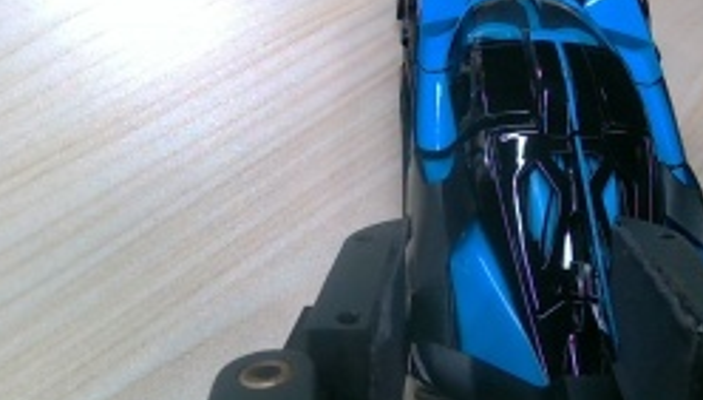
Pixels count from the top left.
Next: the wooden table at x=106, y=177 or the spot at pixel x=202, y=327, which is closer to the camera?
spot at pixel x=202, y=327

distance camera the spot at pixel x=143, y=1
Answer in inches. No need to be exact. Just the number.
8

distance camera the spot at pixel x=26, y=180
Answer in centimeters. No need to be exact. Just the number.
16

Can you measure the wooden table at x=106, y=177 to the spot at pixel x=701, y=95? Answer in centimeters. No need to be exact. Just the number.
17

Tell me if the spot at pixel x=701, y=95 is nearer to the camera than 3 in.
no

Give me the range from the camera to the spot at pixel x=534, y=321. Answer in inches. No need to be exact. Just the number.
4

